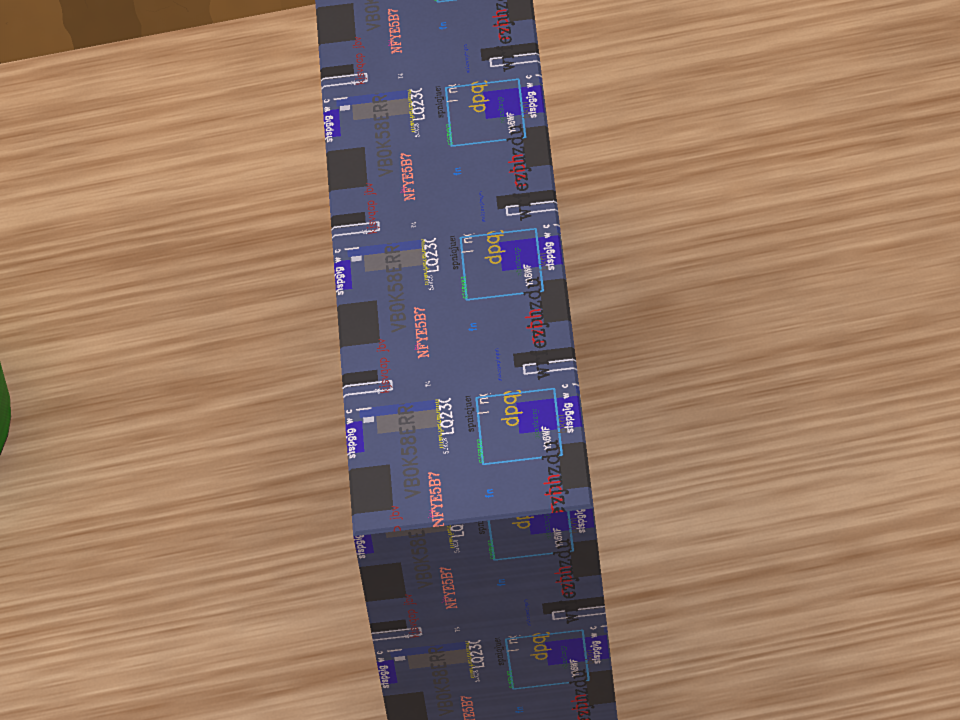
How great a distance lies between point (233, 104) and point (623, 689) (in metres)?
0.271

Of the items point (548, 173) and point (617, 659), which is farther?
point (617, 659)

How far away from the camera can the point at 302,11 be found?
137.3 centimetres

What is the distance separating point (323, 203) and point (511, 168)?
0.280 m

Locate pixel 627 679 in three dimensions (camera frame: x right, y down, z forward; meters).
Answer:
(0.042, 0.091, 1.185)

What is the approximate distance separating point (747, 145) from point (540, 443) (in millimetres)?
351

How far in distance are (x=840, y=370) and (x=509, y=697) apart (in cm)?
26.2

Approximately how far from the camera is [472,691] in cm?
102.2

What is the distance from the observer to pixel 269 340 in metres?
1.281

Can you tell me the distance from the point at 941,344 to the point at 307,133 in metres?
0.223

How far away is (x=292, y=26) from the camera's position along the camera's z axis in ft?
4.492

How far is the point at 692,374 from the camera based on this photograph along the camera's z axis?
125.6 cm

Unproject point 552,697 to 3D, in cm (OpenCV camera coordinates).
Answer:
(1.8, 8.4, 102.6)

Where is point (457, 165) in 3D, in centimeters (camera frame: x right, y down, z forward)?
(-0.6, -4.9, 104.5)

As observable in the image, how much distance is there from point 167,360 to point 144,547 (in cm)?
7.3

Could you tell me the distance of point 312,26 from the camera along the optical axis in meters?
1.368

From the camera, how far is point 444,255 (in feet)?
3.364

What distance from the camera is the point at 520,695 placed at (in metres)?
1.025

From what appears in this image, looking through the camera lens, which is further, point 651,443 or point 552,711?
point 651,443

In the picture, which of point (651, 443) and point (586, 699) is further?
point (651, 443)

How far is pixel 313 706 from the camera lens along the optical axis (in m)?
1.189
